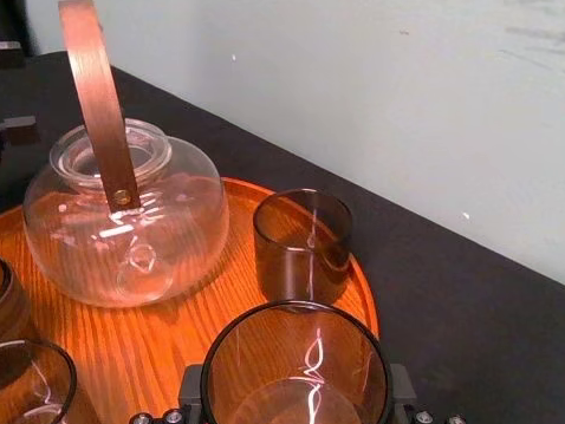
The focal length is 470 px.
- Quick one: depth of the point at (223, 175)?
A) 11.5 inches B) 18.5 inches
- B) 18.5 inches
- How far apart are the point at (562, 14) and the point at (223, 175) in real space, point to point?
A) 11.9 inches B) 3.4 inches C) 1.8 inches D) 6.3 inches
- A) 11.9 inches
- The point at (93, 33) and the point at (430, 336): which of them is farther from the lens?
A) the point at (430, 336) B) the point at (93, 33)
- A) the point at (430, 336)
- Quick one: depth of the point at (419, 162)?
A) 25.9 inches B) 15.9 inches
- B) 15.9 inches
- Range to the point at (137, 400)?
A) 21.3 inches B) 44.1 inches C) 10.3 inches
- C) 10.3 inches
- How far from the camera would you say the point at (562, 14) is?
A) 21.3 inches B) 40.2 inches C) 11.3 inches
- C) 11.3 inches
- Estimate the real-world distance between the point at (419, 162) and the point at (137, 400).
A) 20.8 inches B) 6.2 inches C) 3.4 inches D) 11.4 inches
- D) 11.4 inches
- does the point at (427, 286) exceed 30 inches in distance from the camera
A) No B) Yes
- A) No
